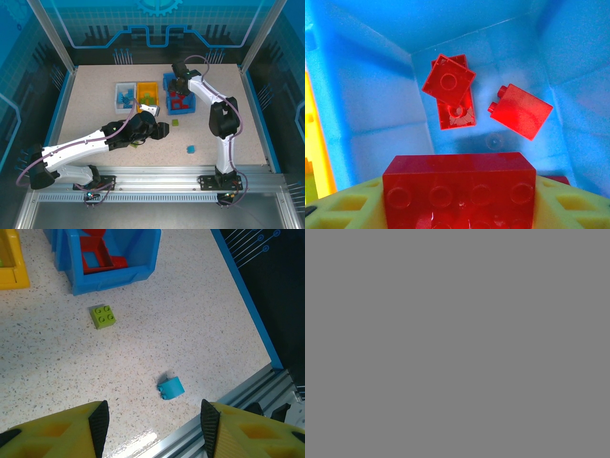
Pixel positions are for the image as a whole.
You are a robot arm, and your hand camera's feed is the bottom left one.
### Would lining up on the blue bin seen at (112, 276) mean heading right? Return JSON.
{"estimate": false}

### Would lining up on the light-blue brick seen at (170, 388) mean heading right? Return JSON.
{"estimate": true}

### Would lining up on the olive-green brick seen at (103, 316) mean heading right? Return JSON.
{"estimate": false}

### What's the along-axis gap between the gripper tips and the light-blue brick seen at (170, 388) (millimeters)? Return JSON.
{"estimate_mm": 189}

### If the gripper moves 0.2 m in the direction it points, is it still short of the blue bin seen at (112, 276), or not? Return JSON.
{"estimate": true}

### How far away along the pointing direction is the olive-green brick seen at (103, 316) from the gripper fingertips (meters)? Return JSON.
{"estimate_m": 0.23}

